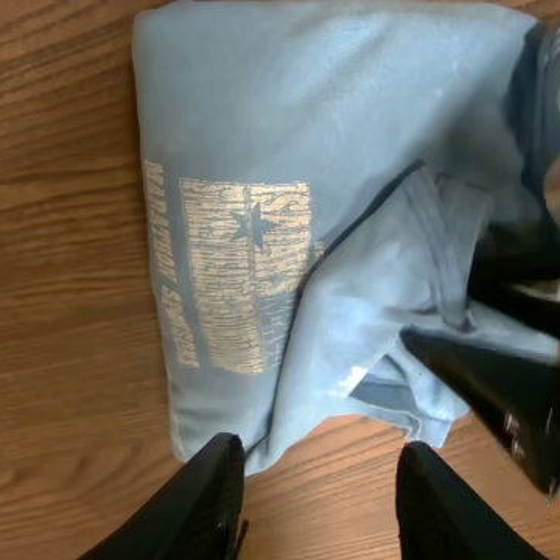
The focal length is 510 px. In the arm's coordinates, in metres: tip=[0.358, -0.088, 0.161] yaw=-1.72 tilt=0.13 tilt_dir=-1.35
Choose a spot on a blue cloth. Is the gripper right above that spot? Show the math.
Blue cloth: at (302, 95)
Where the gripper would land: (287, 244)
Gap right in the image ≈ 0.007 m
Gap up in the image ≈ 0.058 m
Image right, in the arm's axes = (cos(yaw), sin(yaw)) = (cos(-1.72), sin(-1.72)) = (-0.149, -0.989)
Image up, in the arm's axes = (-sin(yaw), cos(yaw)) = (0.989, -0.149)
Move = gap right × image right + gap up × image up = 0.007 × (-0.149, -0.989) + 0.058 × (0.989, -0.149) = (0.056, -0.016) m
Goal = tip + move = (0.358, -0.088) + (0.056, -0.016) = (0.414, -0.104) m
Length of the move = √(0.056² + (-0.016)²) = 0.058 m
Lined up (within 0.02 m)? 0.058 ≥ 0.02, so no
